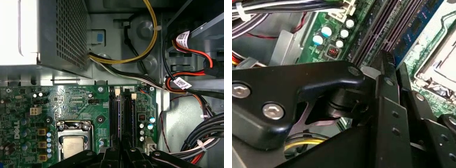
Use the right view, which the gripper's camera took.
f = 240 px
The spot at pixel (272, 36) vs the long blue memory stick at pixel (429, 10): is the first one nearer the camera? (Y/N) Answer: N
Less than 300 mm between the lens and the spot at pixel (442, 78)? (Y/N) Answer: Y
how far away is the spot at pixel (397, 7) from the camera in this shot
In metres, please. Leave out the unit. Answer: 0.168
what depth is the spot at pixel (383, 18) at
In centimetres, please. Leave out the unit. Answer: 17.0
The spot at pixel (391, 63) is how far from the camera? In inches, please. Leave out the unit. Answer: 6.0
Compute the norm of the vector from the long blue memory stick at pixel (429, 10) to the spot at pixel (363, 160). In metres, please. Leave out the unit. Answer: 0.118
